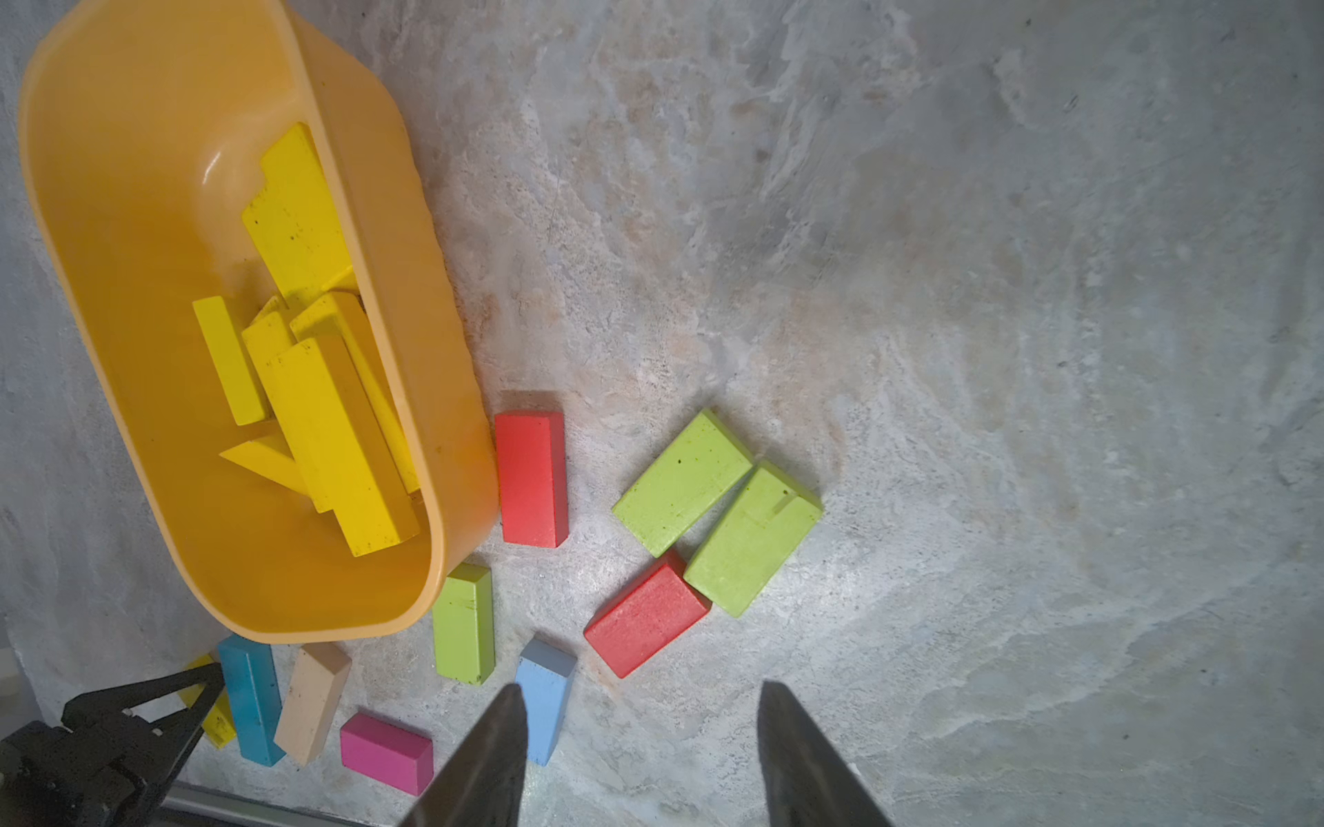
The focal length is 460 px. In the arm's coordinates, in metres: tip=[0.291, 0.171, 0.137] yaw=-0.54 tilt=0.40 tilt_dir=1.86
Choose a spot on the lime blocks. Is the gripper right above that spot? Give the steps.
Lime blocks: at (680, 480)
Where the gripper would land: (724, 509)
Error right in the image: about -0.019 m
Error up in the image: about 0.010 m
Image right, in the arm's axes = (cos(yaw), sin(yaw)) = (cos(-0.54), sin(-0.54)) = (0.858, -0.514)
Image up, in the arm's axes = (-sin(yaw), cos(yaw)) = (0.514, 0.858)
Move = error right * image right + error up * image up = -0.019 * (0.858, -0.514) + 0.010 * (0.514, 0.858) = (-0.011, 0.018) m
Target = tip + move = (0.291, 0.171) + (-0.011, 0.018) = (0.280, 0.189) m
Length of the move = sqrt((-0.011)^2 + 0.018^2) = 0.021 m
Lined up (within 0.02 m)? 0.021 >= 0.02, so no
